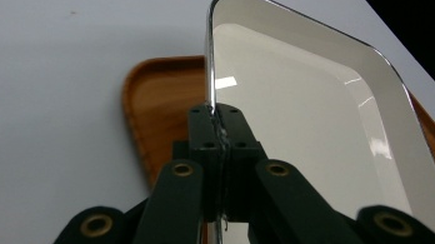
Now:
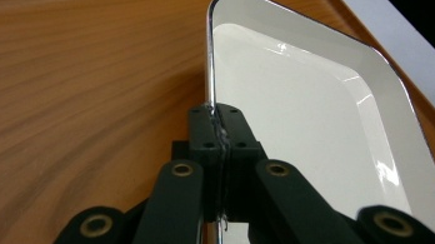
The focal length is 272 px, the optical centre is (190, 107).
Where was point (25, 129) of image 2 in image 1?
hidden
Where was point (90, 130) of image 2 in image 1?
hidden
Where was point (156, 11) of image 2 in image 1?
hidden
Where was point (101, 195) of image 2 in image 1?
hidden
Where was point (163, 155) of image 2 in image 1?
hidden
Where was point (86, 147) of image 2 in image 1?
hidden
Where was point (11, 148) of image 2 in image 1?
hidden
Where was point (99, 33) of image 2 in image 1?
hidden
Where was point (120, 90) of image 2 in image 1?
hidden
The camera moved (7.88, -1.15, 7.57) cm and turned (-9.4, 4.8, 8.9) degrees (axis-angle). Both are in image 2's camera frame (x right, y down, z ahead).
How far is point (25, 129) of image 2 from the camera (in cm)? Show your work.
In image 1: hidden, so can't triangulate
Depth by eye: about 11.7 cm
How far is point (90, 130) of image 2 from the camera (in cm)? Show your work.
In image 1: hidden, so can't triangulate
Depth by eye: about 12.8 cm
